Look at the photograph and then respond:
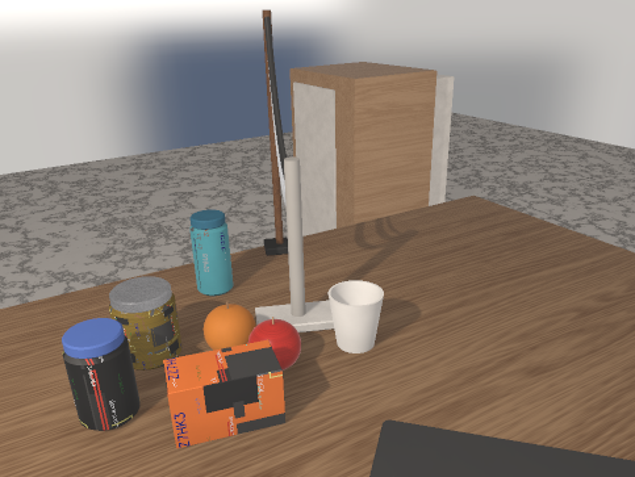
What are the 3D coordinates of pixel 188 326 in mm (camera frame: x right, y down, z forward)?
(-196, 134, 836)

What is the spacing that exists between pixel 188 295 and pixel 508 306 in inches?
20.36

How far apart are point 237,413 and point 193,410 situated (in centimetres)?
4.9

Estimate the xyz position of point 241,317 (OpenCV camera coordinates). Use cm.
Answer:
(-10.2, 10.6, 74.1)

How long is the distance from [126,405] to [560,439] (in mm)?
484

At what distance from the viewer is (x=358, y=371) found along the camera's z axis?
0.724m

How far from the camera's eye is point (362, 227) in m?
1.193

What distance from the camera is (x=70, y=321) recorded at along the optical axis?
85.8 cm

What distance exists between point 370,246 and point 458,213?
274 mm

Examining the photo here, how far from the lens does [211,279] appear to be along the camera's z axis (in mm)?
905

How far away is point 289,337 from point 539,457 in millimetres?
312

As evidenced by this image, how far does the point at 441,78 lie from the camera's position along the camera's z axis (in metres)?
2.614

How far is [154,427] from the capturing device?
632 mm

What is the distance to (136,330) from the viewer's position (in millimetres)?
704

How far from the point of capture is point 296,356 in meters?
0.712

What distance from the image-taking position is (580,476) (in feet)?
1.773

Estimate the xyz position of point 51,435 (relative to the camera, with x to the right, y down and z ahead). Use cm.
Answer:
(-30.4, 22.6, 62.2)

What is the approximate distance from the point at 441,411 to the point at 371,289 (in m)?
0.199
